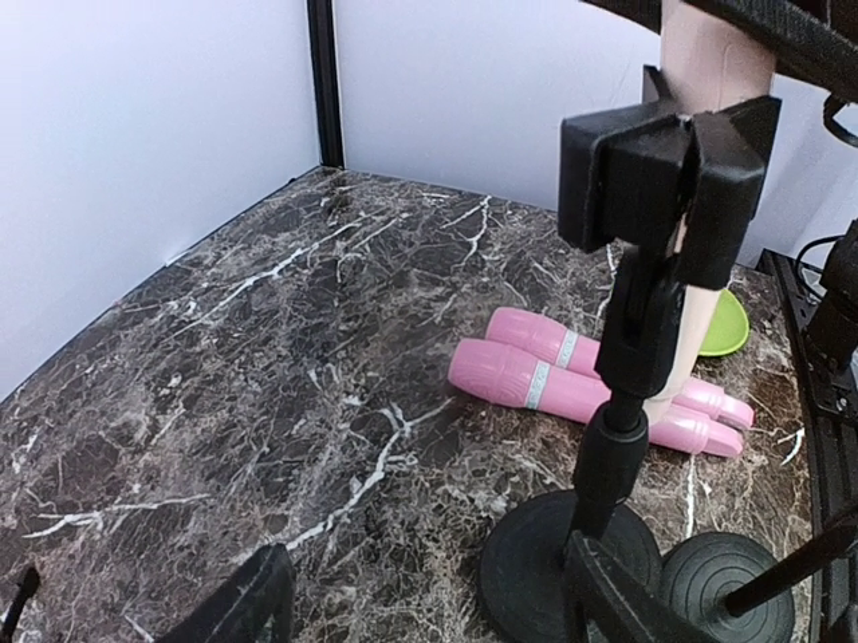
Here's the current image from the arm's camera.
left or right the lime-green plate at <728, 334>:
right
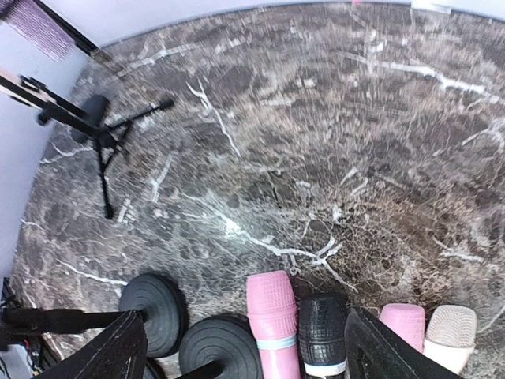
left or right the glittering microphone at <271, 296>:
right
